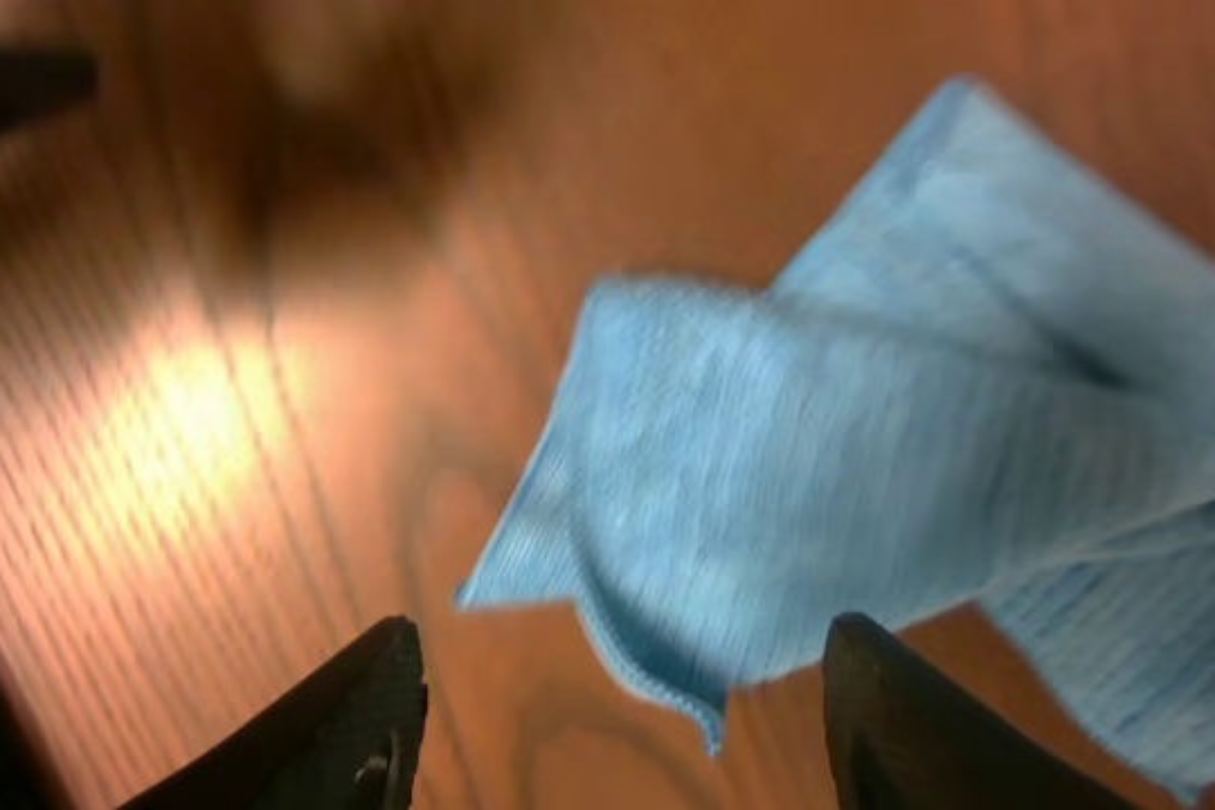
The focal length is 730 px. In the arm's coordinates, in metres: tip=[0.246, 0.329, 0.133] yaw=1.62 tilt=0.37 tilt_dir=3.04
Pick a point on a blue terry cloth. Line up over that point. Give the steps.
Blue terry cloth: at (1009, 417)
Where the gripper would land: (591, 486)
Error right in the image ~ 0.125 m
Error up in the image ~ 0.022 m
Image right, in the arm's axes = (cos(yaw), sin(yaw)) = (cos(1.62), sin(1.62)) = (-0.049, 0.999)
Image up, in the arm's axes = (-sin(yaw), cos(yaw)) = (-0.999, -0.049)
Move = error right * image right + error up * image up = 0.125 * (-0.049, 0.999) + 0.022 * (-0.999, -0.049) = (-0.028, 0.124) m
New position = tip + move = (0.246, 0.329) + (-0.028, 0.124) = (0.218, 0.453) m
Distance to move = sqrt((-0.028)**2 + 0.124**2) = 0.127 m
Already lined up (within 0.02 m)? 0.127 >= 0.02, so no
